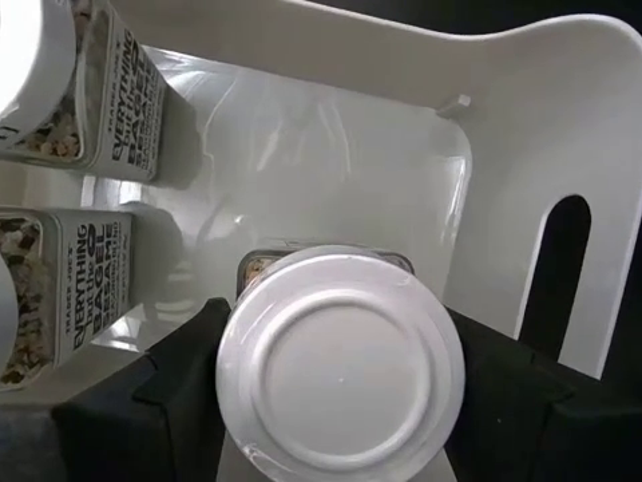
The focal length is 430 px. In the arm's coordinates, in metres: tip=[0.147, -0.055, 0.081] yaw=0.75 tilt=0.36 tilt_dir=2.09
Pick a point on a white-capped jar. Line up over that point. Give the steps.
White-capped jar: pixel (339, 362)
Going straight down, the gripper lands at: (322, 320)
Gap right in the picture: about -0.003 m
Gap up in the picture: about -0.002 m
Picture right, in the arm's axes = (cos(yaw), sin(yaw)) = (cos(0.75), sin(0.75)) = (0.732, 0.682)
Picture up, in the arm's axes = (-sin(yaw), cos(yaw)) = (-0.682, 0.732)
Move = gap right * picture right + gap up * picture up = -0.003 * (0.732, 0.682) + (-0.002) * (-0.682, 0.732) = (-0.001, -0.004) m
Goal = tip + move = (0.147, -0.055) + (-0.001, -0.004) = (0.146, -0.059) m
Distance to move = sqrt((-0.001)^2 + (-0.004)^2) = 0.004 m
Lined up before moving (within 0.02 m)? 0.004 < 0.02, so yes
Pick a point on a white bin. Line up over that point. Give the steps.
White bin: pixel (599, 121)
Going straight down, the gripper lands at: (322, 320)
Gap right in the picture: about 0.077 m
Gap up in the picture: about 0.052 m
Picture right, in the arm's axes = (cos(yaw), sin(yaw)) = (cos(0.75), sin(0.75)) = (0.732, 0.682)
Picture up, in the arm's axes = (-sin(yaw), cos(yaw)) = (-0.682, 0.732)
Move = gap right * picture right + gap up * picture up = 0.077 * (0.732, 0.682) + 0.052 * (-0.682, 0.732) = (0.021, 0.091) m
Goal = tip + move = (0.147, -0.055) + (0.021, 0.091) = (0.168, 0.036) m
Distance to move = sqrt(0.021^2 + 0.091^2) = 0.093 m
Lined up before moving (within 0.02 m)? 0.093 >= 0.02, so no
